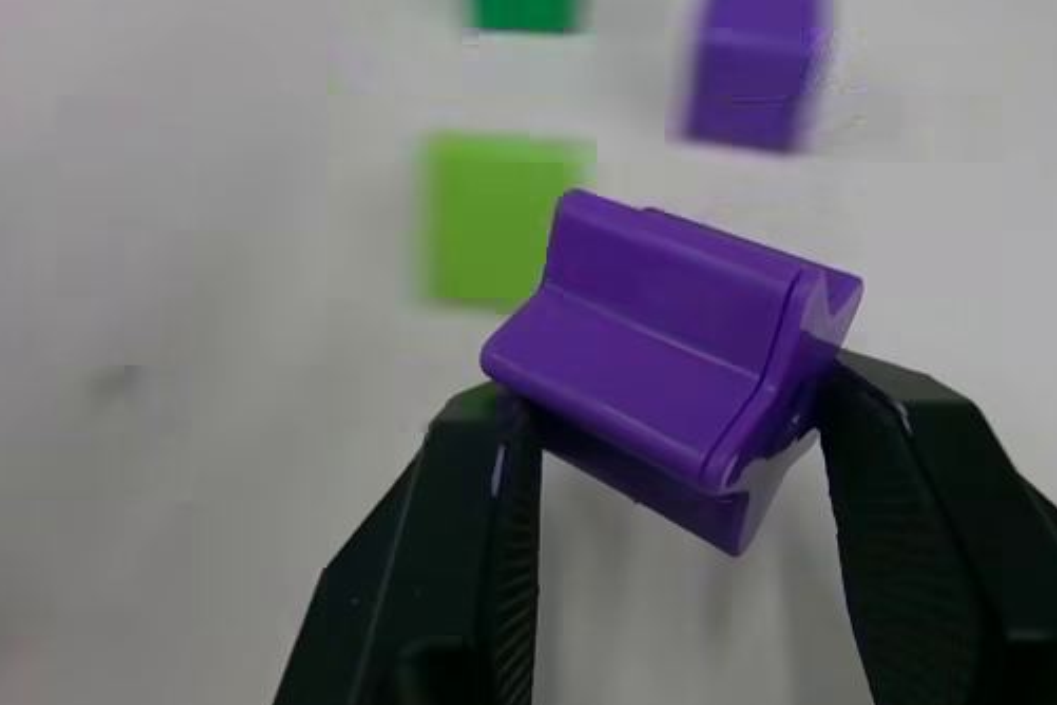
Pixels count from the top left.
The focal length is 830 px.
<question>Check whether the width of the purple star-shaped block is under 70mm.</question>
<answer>yes</answer>
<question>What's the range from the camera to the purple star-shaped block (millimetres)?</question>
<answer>Approximately 85mm.</answer>
